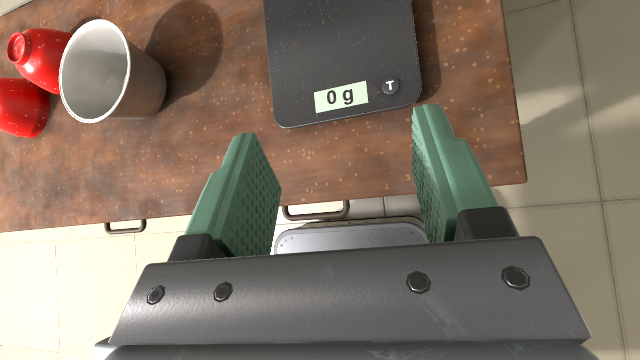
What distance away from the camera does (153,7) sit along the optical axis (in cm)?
44.7

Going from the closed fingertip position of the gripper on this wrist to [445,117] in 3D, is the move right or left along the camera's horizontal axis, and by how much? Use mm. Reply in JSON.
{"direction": "right", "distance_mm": 36}

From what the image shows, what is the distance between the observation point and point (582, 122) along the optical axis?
0.850m

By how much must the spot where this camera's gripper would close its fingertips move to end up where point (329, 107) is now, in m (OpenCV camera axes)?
(0.003, -0.069, 0.199)

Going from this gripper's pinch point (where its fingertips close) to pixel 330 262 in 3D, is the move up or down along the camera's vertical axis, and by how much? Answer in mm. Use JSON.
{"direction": "down", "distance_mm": 30}

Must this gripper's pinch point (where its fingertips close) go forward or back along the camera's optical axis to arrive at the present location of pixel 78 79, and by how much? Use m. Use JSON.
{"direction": "forward", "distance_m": 0.282}

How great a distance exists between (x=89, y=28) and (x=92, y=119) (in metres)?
0.122

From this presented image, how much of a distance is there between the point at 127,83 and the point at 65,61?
5.01 inches

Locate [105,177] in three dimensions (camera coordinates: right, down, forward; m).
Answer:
(-0.345, -0.004, 0.473)

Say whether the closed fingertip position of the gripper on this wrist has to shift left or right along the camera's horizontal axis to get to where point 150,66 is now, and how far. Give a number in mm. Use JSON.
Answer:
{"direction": "left", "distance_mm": 239}

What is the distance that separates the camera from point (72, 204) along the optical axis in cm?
49.8

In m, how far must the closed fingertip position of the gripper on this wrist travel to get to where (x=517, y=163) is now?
0.238

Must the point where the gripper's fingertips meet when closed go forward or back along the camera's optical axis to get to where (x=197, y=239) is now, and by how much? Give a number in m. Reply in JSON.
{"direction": "back", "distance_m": 0.044}

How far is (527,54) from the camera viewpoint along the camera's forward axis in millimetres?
900

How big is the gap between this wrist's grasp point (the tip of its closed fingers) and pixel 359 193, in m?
0.209

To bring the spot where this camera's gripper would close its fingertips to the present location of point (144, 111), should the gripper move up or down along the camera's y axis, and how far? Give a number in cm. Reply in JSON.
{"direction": "up", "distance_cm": 8.5}

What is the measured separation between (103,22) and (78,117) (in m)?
0.126

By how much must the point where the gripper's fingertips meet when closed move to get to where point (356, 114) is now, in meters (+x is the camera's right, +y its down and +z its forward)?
(0.032, -0.059, 0.189)

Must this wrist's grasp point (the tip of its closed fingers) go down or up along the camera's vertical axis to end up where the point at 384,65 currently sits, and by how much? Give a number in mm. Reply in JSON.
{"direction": "up", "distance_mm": 109}

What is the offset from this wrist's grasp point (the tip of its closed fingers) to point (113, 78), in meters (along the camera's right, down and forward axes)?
(-0.322, -0.143, 0.317)
